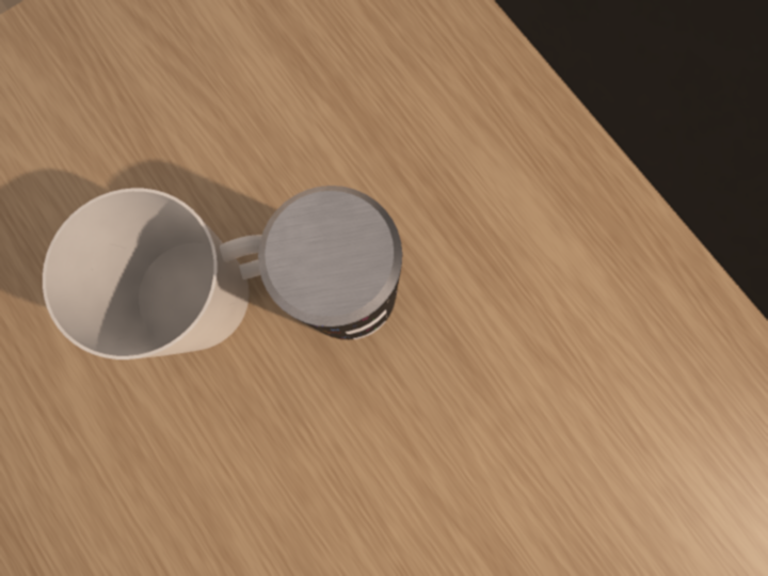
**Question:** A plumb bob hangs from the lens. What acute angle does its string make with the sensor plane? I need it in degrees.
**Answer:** 81°

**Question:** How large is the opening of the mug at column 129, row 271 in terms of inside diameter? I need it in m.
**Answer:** 0.087 meters

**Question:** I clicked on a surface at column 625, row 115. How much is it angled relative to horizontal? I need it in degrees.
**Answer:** 90°

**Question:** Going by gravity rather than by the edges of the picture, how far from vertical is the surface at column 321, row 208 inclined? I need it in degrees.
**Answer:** 90°

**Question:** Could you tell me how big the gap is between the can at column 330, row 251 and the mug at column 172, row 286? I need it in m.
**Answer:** 0.005 meters

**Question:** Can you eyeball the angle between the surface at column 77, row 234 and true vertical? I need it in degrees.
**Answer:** 4°

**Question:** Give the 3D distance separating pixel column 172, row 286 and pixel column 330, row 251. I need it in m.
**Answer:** 0.169 meters

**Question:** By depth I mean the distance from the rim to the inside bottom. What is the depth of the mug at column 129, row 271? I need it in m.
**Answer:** 0.085 meters

